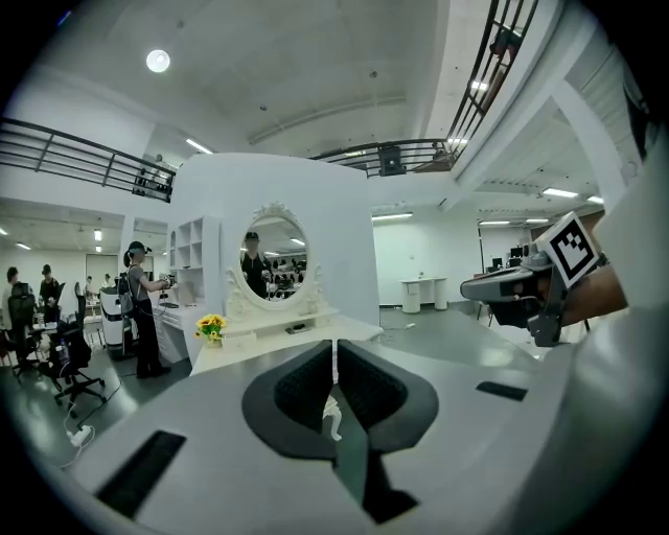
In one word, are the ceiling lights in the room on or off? On
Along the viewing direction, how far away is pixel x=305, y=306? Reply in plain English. About 1.06 m from the camera.
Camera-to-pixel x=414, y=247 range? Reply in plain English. 3.78 m from the camera.
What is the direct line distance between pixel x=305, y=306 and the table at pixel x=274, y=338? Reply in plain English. Best guess: 0.30 m.
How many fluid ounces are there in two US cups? 16 fluid ounces
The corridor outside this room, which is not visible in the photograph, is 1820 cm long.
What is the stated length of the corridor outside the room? 1820 cm
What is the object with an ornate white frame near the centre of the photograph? An oval mirror
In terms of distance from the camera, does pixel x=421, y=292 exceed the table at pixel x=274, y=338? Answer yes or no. Yes
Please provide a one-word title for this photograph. Workspace
